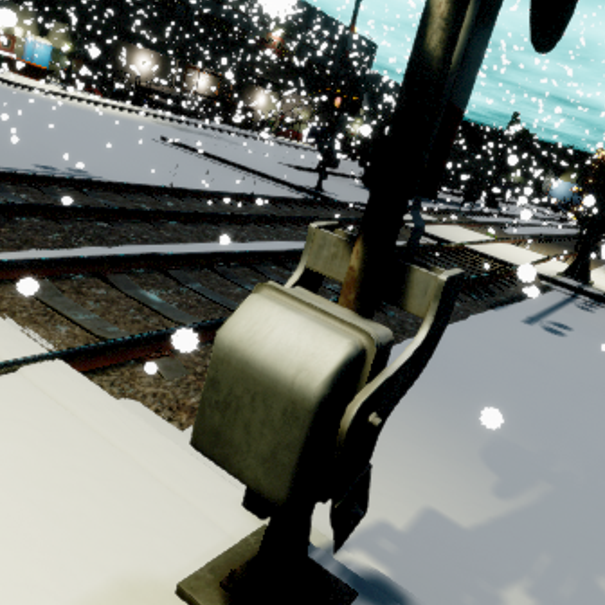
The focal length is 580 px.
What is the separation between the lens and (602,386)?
8.95 m

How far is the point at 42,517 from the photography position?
133 inches

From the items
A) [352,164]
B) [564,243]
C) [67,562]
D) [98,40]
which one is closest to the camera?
[67,562]

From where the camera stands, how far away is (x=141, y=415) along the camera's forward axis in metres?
4.86

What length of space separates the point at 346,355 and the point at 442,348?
22.4 feet

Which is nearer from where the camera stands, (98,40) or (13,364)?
(13,364)

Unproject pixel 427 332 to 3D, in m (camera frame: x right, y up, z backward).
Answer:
(0.55, -0.12, -2.48)

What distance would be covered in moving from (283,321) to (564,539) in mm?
3851

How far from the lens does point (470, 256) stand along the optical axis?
1757cm

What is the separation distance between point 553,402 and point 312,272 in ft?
20.0

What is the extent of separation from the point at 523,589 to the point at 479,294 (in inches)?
365

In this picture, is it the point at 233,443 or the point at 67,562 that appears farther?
the point at 67,562

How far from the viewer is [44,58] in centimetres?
5010

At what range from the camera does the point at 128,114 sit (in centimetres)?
3643

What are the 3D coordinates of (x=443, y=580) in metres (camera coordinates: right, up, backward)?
(0.98, -1.87, -3.99)

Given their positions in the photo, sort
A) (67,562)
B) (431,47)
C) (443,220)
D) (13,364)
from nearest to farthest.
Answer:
1. (431,47)
2. (67,562)
3. (13,364)
4. (443,220)

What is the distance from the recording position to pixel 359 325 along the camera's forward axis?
7.46 feet

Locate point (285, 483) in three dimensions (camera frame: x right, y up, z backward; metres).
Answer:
(-0.05, -0.67, -2.23)

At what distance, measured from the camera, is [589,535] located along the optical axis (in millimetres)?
4908

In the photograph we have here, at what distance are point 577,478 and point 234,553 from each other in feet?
13.4

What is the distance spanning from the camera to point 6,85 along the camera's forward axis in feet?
105

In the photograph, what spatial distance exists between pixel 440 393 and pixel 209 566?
442 cm

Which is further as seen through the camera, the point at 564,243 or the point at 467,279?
the point at 564,243
